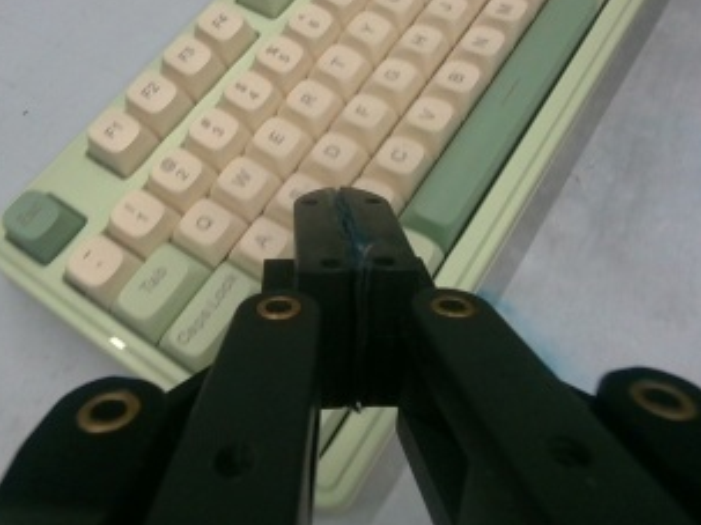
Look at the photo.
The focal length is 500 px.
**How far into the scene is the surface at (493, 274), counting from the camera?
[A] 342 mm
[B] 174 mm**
[B]

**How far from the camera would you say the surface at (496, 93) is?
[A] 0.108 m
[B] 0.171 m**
[B]

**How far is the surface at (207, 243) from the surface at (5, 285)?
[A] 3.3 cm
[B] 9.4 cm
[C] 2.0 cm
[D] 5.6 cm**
[B]

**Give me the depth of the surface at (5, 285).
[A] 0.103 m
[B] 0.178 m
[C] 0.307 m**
[B]

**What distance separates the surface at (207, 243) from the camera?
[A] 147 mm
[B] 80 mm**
[A]

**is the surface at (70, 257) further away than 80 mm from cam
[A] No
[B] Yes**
[B]

